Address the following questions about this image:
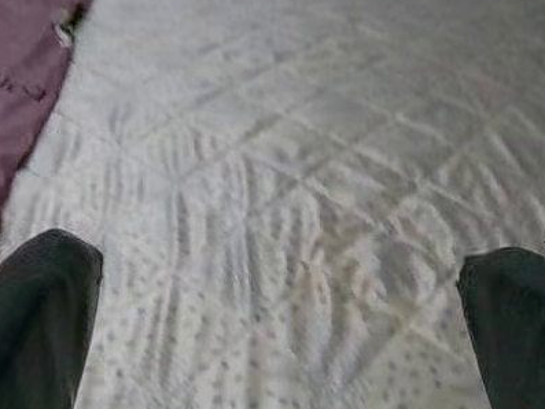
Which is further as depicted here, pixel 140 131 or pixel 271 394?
pixel 140 131

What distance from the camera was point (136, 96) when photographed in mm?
734

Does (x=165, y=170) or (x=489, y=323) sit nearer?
(x=489, y=323)

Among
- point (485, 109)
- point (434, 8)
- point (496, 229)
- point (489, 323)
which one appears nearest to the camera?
point (489, 323)

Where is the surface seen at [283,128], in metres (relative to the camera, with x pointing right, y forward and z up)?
(0.013, 0.709, 0.094)

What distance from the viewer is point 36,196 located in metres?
0.580

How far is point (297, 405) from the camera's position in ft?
1.429

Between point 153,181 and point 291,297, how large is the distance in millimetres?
211

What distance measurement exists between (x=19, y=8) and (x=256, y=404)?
2.298 feet

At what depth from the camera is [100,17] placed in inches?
35.06

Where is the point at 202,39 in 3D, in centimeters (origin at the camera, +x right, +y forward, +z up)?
(-10.8, 86.4, 25.1)

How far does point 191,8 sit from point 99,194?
468 millimetres

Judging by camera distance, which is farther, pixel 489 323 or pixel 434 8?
pixel 434 8

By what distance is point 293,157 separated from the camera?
2.194 ft

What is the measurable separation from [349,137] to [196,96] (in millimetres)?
208

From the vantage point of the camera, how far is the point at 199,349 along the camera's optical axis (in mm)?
463

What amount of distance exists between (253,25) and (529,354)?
88.3 cm

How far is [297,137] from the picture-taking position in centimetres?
69.7

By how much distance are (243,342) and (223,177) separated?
21.7cm

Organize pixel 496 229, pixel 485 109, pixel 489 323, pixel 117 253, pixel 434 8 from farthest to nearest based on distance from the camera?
pixel 434 8 > pixel 485 109 > pixel 496 229 > pixel 117 253 > pixel 489 323

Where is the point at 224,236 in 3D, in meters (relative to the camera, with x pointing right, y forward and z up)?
(-0.049, 0.562, -0.033)

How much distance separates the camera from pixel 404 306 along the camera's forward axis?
0.519 metres

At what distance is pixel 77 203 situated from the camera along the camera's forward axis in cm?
57.7
